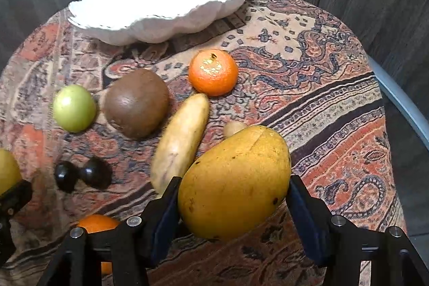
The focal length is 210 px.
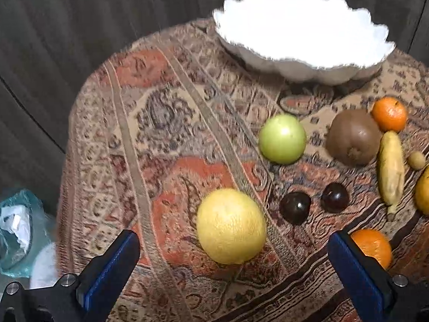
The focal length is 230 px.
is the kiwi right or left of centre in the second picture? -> right
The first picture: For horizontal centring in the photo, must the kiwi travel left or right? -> right
